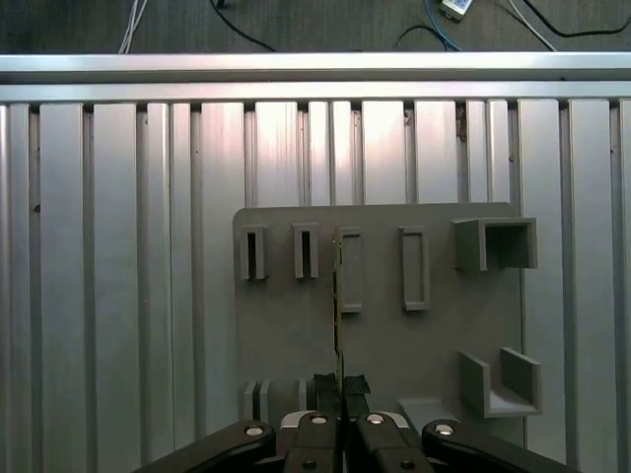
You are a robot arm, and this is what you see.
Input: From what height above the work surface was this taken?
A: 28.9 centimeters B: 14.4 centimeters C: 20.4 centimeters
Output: A
